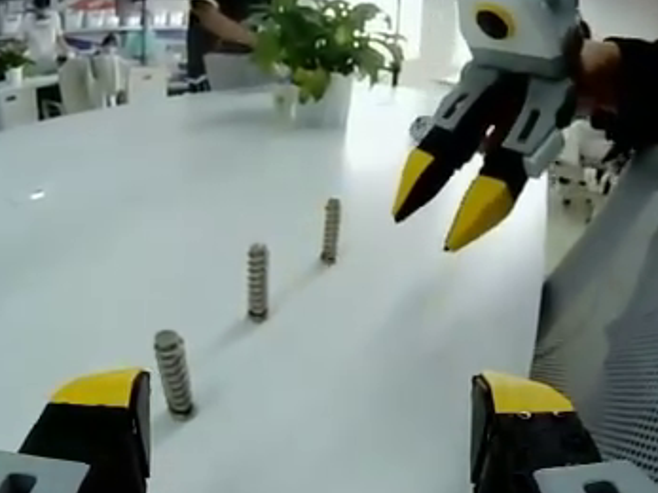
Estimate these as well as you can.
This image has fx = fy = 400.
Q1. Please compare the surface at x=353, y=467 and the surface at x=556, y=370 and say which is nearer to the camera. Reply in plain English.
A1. In the depth comparison of the surface at x=353, y=467 and the surface at x=556, y=370, the closer one is the surface at x=353, y=467.

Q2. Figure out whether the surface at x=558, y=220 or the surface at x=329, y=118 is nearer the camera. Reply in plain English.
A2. Looking at the surface at x=329, y=118 and the surface at x=558, y=220, what sits nearer the lens is the surface at x=329, y=118.

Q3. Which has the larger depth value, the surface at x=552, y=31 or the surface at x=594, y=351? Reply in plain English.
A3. Checking the surface at x=552, y=31 against the surface at x=594, y=351, the farther from the camera turns out to be the surface at x=594, y=351.

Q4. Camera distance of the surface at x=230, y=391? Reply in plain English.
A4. The camera depth at the surface at x=230, y=391 is 22.4 cm.

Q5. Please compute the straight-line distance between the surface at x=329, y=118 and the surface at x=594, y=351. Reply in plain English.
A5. Measured in 3D, the distance from the surface at x=329, y=118 to the surface at x=594, y=351 is 79.7 cm.

